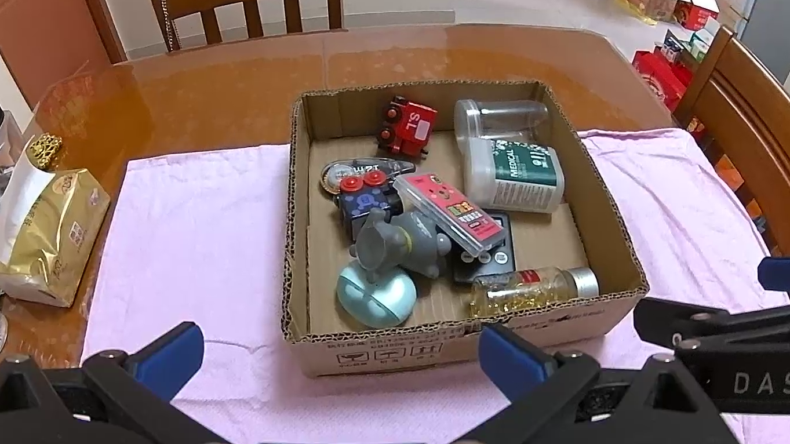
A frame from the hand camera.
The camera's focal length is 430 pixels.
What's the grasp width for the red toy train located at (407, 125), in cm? 4.5 cm
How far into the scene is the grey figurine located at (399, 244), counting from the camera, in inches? 11.1 in
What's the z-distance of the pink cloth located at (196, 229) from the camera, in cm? 39.1 cm
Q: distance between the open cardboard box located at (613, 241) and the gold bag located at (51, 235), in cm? 47.8 cm
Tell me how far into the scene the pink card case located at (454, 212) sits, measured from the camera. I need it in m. 0.313 m
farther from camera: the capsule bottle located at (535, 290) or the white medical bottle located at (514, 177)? The white medical bottle
